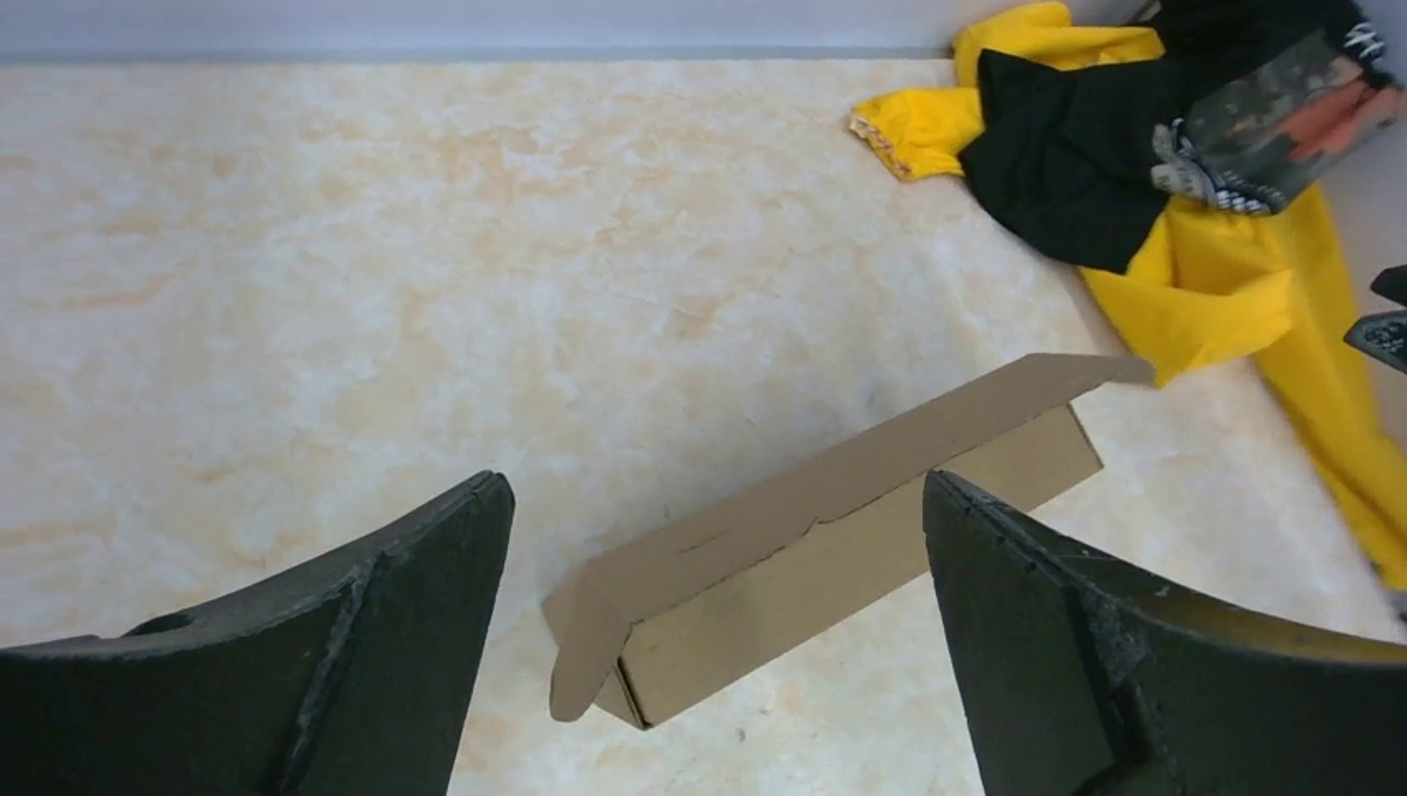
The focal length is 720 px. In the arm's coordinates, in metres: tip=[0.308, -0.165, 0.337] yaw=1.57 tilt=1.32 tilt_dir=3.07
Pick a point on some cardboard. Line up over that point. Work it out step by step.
Cardboard: pixel (681, 609)
Where the gripper would land: (626, 595)
Offset right in the image ≈ 0.021 m
Offset up in the image ≈ -0.003 m
Image right, in the arm's axes = (cos(yaw), sin(yaw)) = (cos(1.57), sin(1.57)) = (0.001, 1.000)
Image up, in the arm's axes = (-sin(yaw), cos(yaw)) = (-1.000, 0.001)
Move = offset right × image right + offset up × image up = 0.021 × (0.001, 1.000) + (-0.003) × (-1.000, 0.001) = (0.003, 0.021) m
Target = tip + move = (0.308, -0.165) + (0.003, 0.021) = (0.311, -0.144) m
Distance to move = √(0.003² + 0.021²) = 0.021 m
Lined up before moving (within 0.02 m)? 0.021 ≥ 0.02, so no
